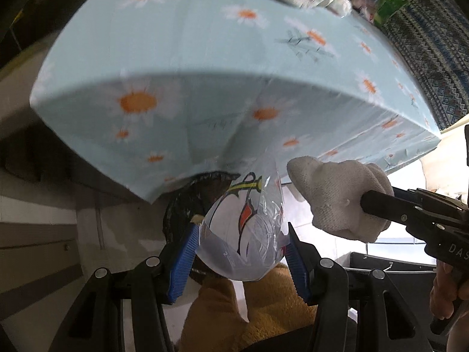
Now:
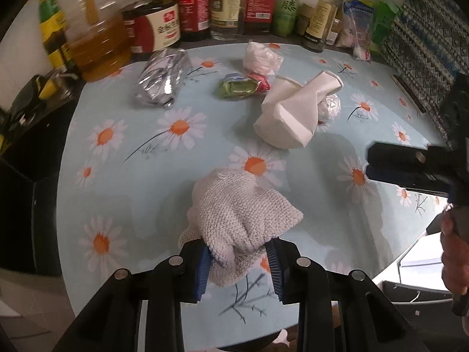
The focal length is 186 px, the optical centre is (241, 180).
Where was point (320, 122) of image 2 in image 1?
[335, 14]
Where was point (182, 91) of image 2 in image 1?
out of view
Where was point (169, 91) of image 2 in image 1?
out of view
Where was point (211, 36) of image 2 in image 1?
out of view
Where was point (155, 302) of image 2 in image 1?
on the gripper
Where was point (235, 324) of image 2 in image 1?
[291, 55]
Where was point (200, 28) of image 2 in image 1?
out of view
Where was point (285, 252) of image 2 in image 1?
on the gripper
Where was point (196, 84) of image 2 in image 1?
out of view
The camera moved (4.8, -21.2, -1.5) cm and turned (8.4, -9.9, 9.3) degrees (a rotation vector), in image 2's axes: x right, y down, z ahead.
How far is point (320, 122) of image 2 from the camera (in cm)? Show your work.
Match in image 1: (335, 14)
Lens distortion: too large to triangulate
Depth ≈ 22.4 cm
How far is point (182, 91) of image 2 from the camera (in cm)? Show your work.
Match in image 1: out of view, so can't triangulate
Depth ≈ 22.3 cm
